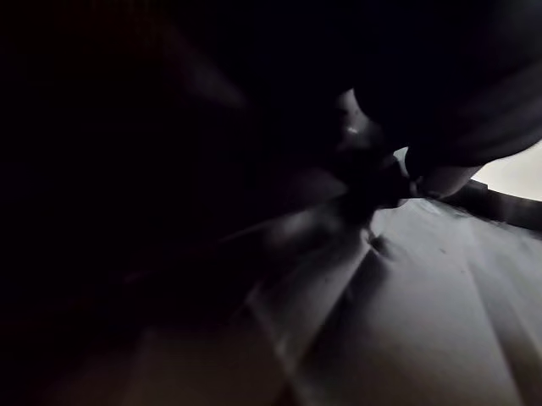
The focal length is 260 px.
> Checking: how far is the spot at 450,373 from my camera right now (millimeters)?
About 72 mm
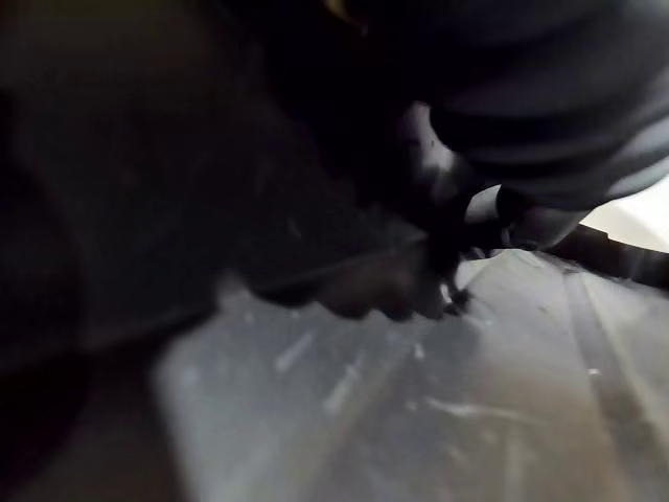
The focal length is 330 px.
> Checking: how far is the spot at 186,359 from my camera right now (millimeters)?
About 63 mm
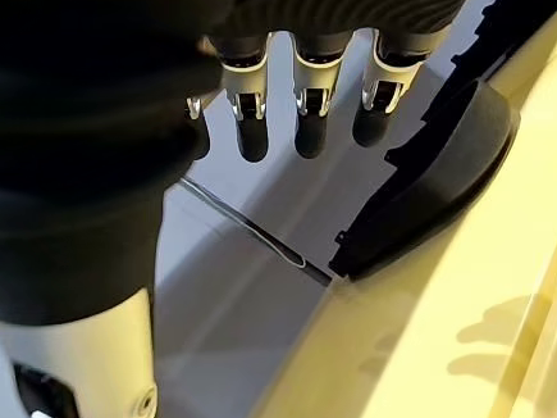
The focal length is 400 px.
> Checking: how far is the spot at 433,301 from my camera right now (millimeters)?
About 245 mm
